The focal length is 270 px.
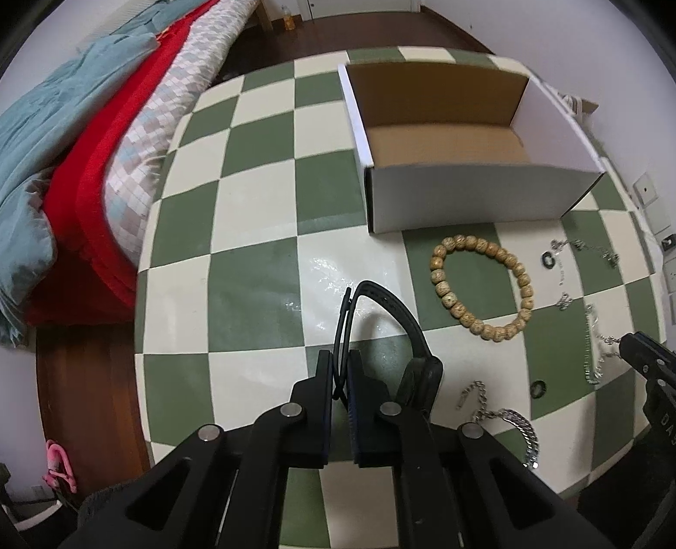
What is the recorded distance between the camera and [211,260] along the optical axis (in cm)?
19.3

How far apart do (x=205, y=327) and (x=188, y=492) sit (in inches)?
6.04

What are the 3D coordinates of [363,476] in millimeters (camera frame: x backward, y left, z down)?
(-131, -16, 127)

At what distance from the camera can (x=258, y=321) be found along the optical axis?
0.17 meters

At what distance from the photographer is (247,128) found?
23.9cm

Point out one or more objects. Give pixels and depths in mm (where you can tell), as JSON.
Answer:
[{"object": "wooden bead bracelet", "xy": [482, 288]}, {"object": "open white cardboard box", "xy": [474, 197], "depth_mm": 142}, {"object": "chunky silver bracelet", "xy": [508, 422]}, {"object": "black wristband", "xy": [394, 310], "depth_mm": 140}]

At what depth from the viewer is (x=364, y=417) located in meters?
0.07

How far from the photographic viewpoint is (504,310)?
15.2cm

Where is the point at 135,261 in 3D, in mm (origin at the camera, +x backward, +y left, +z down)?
(-284, 274, -21)

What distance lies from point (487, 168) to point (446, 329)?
9.9 centimetres

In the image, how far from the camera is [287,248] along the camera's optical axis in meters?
0.19

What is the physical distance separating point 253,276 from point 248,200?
2.68 inches

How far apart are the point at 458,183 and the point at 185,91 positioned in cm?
48.8

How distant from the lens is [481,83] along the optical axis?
16.0 cm

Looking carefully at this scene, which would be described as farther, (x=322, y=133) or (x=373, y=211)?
(x=322, y=133)

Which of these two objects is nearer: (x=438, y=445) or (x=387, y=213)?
(x=438, y=445)

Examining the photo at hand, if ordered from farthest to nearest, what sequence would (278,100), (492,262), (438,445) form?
(278,100), (492,262), (438,445)

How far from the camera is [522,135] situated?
0.19m
